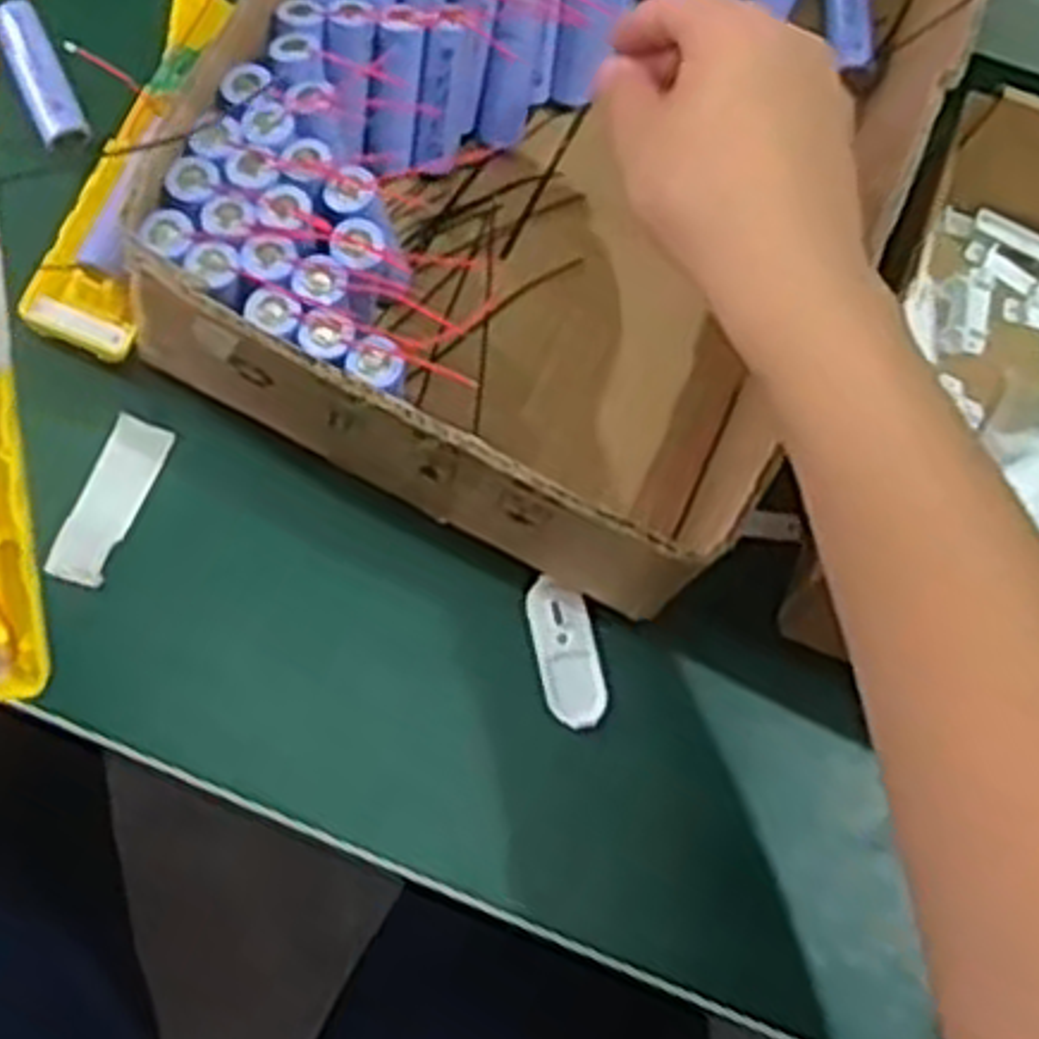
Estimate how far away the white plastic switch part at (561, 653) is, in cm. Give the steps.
Edges: (546, 576), (583, 732)
True span ≈ 5.5 cm
Span in the image = √((583 − 546)² + (732 − 576)²) = 160 px
Focal length ≈ 1420 px
Distance = focal length × true span / span in the image = 1420 × 5.5 / 160 = 48.8 cm
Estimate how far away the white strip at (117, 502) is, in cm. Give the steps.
Edges: (151, 424), (66, 584)
True span ≈ 6.3 cm
Span in the image = √((151 − 66)² + (584 − 424)²) = 181 px
Distance = focal length × true span / span in the image = 1420 × 6.3 / 181 = 49.4 cm
